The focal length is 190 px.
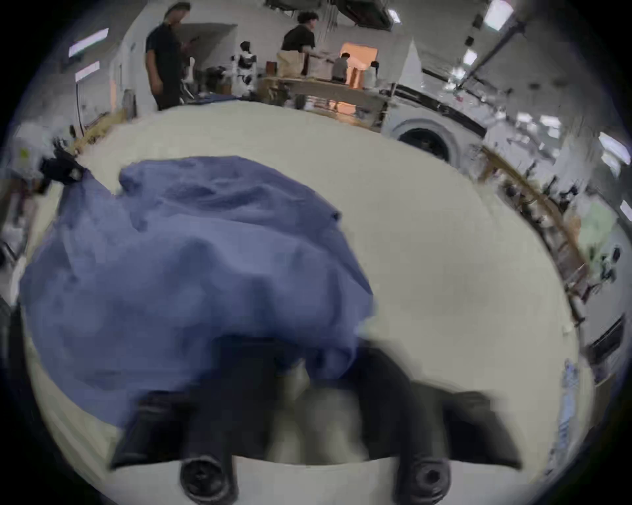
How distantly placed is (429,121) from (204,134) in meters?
1.08

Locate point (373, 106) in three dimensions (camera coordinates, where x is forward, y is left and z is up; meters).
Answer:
(0.976, -0.386, 0.992)

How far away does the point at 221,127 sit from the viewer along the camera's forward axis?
0.40 metres

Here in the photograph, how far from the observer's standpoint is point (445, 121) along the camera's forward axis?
2.241 feet

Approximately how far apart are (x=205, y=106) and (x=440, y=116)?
132.8cm

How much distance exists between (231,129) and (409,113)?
958mm

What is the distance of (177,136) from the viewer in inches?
13.89

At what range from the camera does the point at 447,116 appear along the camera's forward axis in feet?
2.17

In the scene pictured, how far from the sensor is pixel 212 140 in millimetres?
319

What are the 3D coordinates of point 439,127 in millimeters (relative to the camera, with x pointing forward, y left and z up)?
(733, -684, 695)

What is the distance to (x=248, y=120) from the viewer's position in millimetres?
461

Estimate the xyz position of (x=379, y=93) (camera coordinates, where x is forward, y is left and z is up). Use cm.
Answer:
(81.6, -38.0, 96.4)

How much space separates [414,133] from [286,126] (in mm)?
861

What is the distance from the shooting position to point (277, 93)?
3045 mm

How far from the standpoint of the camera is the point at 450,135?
0.72 m

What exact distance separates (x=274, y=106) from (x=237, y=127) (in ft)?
1.67

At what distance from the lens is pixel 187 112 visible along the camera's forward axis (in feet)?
2.11
